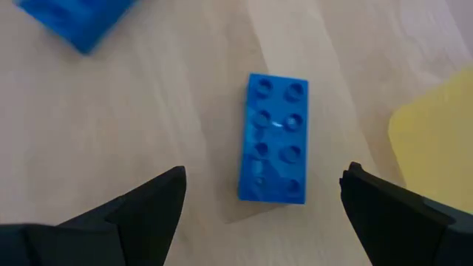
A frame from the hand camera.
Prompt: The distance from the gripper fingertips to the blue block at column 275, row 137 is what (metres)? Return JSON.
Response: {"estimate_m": 0.018}

